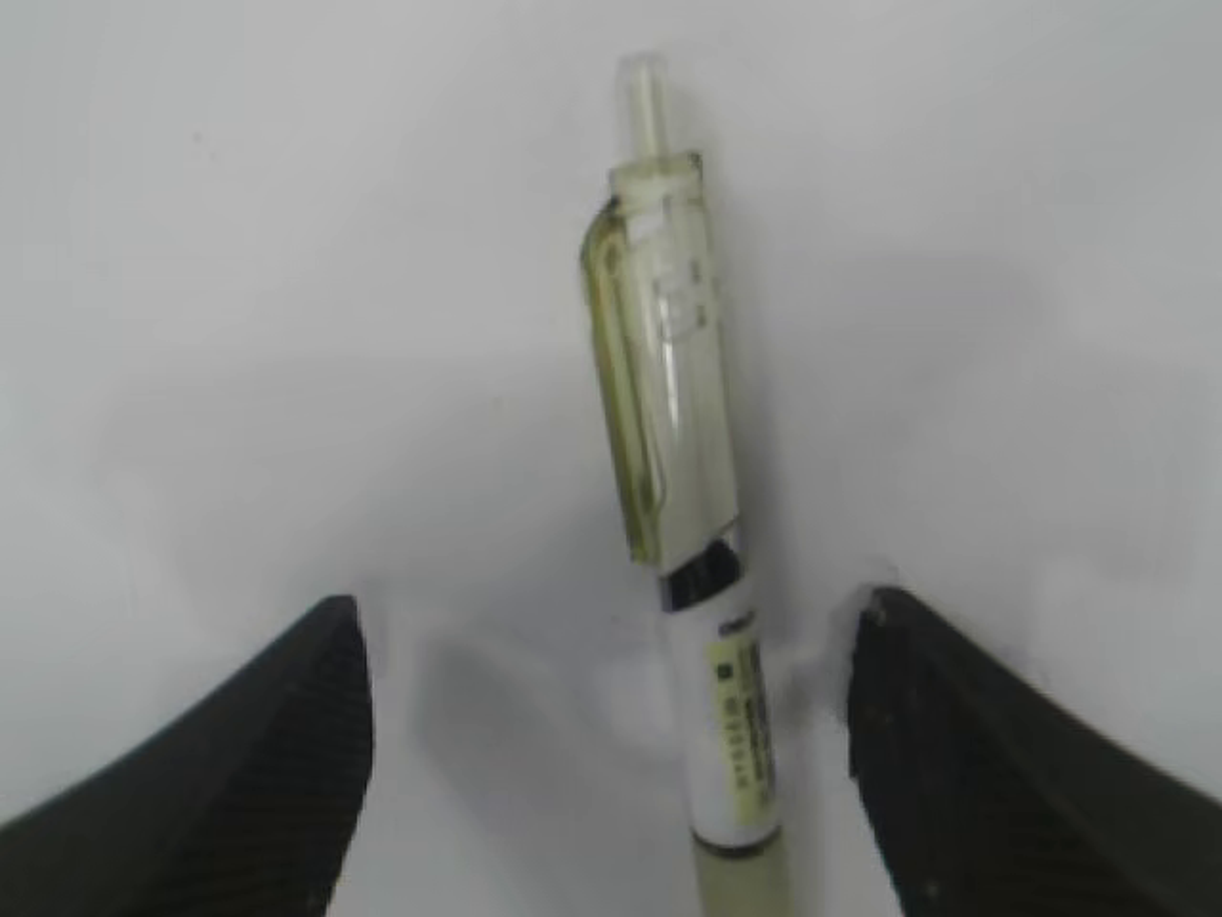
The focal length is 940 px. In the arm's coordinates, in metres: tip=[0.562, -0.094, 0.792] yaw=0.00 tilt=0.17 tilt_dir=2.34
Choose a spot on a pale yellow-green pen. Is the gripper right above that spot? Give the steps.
Pale yellow-green pen: pixel (686, 495)
Spot straight below the gripper: (608, 602)
Offset right in the image ≈ 0.010 m
Offset up in the image ≈ 0.019 m
Image right, in the arm's axes = (cos(yaw), sin(yaw)) = (cos(0.00), sin(0.00)) = (1.000, 0.000)
Image up, in the arm's axes = (-sin(yaw), cos(yaw)) = (0.000, 1.000)
Move = offset right * image right + offset up * image up = 0.010 * (1.000, 0.000) + 0.019 * (0.000, 1.000) = (0.010, 0.019) m
New position = tip + move = (0.562, -0.094) + (0.010, 0.019) = (0.572, -0.075) m
Length of the move = sqrt(0.010^2 + 0.019^2) = 0.021 m
Lined up (within 0.02 m)? 0.021 >= 0.02, so no
